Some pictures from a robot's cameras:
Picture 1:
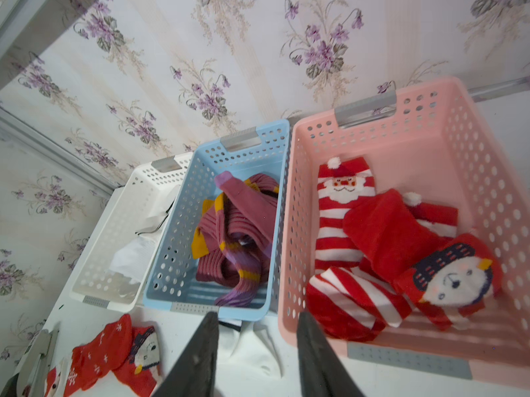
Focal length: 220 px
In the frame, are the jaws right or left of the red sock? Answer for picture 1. left
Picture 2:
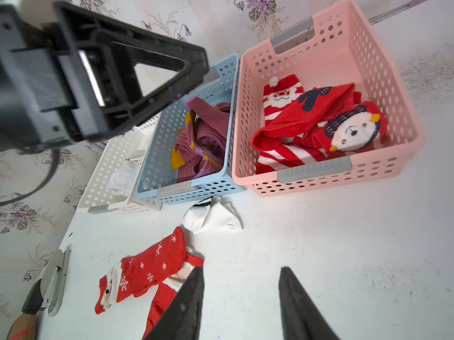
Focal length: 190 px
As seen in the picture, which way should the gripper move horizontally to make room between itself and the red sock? right
